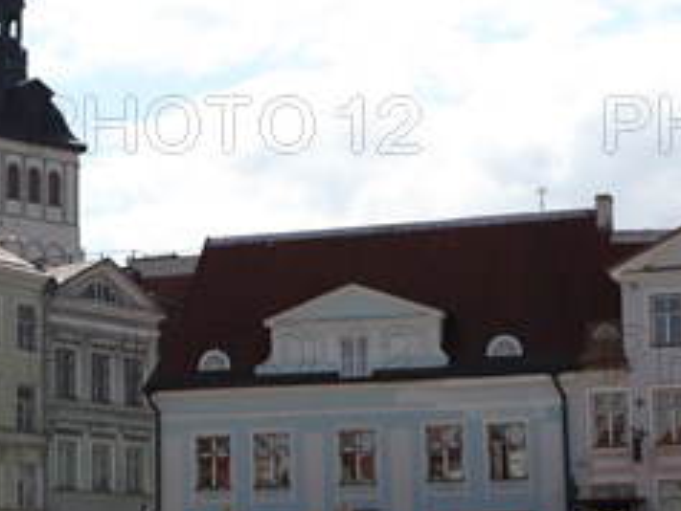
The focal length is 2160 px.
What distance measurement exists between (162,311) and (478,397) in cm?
1564

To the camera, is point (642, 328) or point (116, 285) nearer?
point (642, 328)

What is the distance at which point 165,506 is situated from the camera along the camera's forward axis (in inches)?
2314

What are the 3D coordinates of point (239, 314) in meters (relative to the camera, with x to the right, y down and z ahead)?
(-2.84, 1.66, 60.96)

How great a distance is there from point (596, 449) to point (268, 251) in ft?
40.7

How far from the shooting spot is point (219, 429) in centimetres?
5881

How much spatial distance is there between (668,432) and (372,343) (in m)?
8.57

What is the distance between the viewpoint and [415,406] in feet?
187

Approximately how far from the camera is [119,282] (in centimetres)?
6689

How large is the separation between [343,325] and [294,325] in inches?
55.9

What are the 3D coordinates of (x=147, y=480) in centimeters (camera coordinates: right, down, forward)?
(-594, 695, 6673)

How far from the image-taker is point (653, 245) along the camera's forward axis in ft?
184

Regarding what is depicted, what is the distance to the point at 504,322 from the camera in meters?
57.8

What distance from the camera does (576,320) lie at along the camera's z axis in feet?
187

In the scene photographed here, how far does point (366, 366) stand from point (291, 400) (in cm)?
221

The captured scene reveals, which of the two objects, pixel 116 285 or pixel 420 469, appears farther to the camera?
pixel 116 285

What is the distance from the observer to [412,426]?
57031 millimetres

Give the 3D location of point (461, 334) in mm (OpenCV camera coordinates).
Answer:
(3229, 2114, 57962)

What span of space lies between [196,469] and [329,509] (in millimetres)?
3983

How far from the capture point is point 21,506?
61.3 meters
